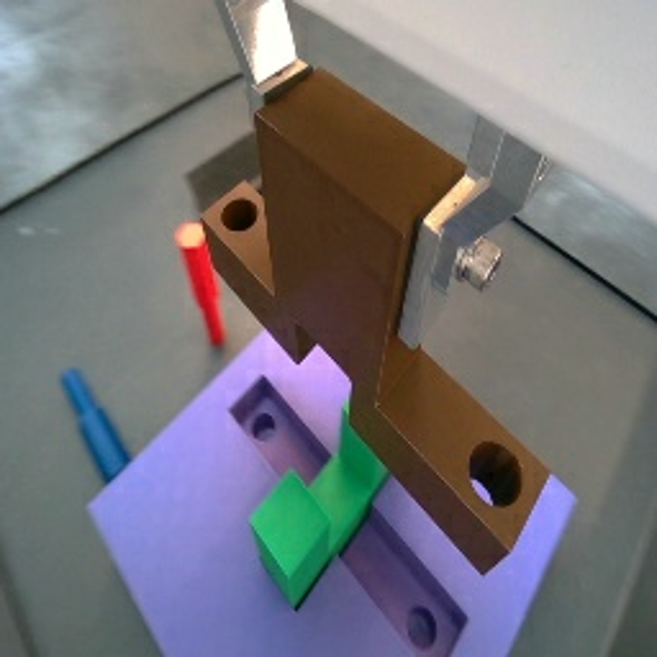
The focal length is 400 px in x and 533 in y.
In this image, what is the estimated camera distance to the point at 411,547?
252 millimetres

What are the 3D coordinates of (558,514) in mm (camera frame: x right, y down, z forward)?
(156, 91, 262)

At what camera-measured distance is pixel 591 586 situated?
29.1cm

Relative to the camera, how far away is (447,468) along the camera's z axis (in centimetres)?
15.5

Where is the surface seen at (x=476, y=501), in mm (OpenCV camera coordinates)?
(58, 48, 150)

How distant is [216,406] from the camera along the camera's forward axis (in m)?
0.296

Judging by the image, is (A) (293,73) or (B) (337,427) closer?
(A) (293,73)

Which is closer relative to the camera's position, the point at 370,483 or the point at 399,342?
the point at 399,342

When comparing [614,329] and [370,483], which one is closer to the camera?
[370,483]

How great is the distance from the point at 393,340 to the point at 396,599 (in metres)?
0.171

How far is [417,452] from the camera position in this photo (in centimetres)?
15.8

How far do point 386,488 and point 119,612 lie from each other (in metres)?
0.199

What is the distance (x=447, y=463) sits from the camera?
0.156m

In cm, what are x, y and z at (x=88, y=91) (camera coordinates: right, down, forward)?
(-29.8, -23.2, 51.1)

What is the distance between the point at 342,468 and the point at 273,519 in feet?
0.234

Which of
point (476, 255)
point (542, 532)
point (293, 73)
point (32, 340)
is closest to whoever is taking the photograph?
point (476, 255)

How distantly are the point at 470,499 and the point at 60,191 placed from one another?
54.0 cm

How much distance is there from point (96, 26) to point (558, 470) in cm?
65.0

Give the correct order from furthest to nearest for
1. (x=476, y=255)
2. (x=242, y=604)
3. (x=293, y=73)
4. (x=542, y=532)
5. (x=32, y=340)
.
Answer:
(x=32, y=340), (x=542, y=532), (x=242, y=604), (x=293, y=73), (x=476, y=255)

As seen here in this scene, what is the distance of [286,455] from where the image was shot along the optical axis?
300 millimetres

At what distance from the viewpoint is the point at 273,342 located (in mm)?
323

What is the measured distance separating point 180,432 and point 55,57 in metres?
0.437

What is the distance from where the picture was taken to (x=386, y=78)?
0.560 m
